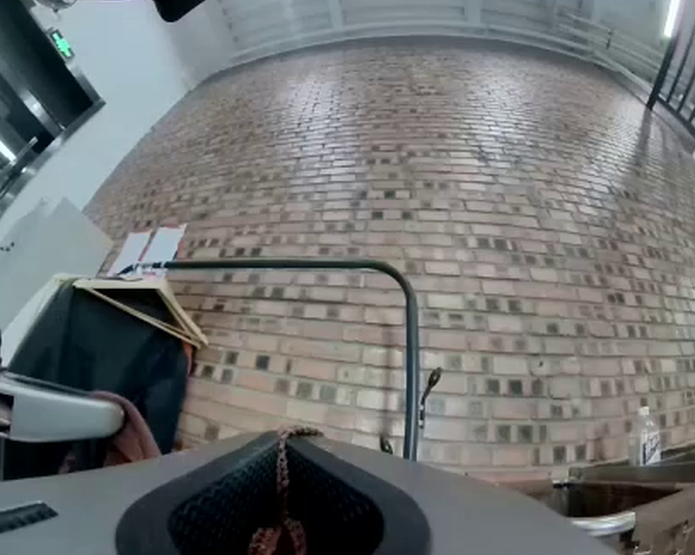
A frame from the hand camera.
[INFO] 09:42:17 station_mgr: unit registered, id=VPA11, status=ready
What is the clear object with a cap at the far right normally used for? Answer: Holding a drink
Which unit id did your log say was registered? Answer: VPA11
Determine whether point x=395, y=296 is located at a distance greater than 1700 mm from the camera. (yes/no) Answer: No.
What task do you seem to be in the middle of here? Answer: It isn't clear from this one view, as nothing is plainly being grasped or moved.
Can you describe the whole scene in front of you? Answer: A large brick wall in reddish and tan tones with darker bricks fills most of the wide, curved view. A bent dark tube crosses the lower middle, with a wooden frame and a dark item on the left and a clear bottle on the right. A grey surface with a dark, rounded shape and a brown cord runs along the bottom edge.
